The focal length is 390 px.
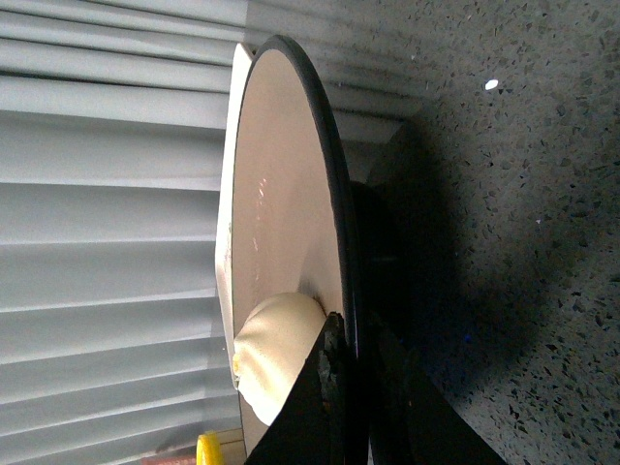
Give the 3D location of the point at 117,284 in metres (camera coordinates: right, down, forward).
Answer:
(-0.370, 0.090, 0.736)

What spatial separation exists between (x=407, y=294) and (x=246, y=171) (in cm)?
12.9

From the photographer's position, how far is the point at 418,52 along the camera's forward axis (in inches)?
6.25

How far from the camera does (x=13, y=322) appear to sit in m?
0.714

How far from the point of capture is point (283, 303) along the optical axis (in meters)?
0.166

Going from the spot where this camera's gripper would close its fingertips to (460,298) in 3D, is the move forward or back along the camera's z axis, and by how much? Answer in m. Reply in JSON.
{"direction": "forward", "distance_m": 0.039}

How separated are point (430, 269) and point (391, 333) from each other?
80 millimetres

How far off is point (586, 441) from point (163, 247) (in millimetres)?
755

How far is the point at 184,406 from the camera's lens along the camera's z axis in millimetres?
1091

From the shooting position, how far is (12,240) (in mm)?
592

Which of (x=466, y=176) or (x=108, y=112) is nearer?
(x=466, y=176)

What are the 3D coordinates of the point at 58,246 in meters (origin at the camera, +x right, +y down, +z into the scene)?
(-0.443, 0.016, 0.673)

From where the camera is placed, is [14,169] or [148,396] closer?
[14,169]

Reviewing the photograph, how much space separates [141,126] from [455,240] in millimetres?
569

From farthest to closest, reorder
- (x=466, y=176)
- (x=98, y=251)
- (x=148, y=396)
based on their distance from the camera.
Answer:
(x=148, y=396), (x=98, y=251), (x=466, y=176)

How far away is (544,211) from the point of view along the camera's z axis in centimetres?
10.8

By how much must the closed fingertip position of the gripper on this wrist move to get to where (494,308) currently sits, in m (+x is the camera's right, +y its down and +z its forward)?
(0.052, 0.001, 0.025)

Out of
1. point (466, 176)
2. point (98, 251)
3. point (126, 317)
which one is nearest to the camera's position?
point (466, 176)

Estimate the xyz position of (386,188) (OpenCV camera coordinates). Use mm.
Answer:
(36, -23, 184)

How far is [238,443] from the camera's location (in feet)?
1.231

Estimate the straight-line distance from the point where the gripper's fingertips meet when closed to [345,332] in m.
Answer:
0.016

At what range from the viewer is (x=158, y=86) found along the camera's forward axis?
1.762 ft

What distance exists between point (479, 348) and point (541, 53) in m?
0.093

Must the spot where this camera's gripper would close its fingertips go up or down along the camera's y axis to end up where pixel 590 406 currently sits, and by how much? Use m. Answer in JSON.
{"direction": "down", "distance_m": 0.021}

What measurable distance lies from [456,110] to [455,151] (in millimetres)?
15

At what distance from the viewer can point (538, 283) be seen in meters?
0.110

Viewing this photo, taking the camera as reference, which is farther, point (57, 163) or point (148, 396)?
point (148, 396)
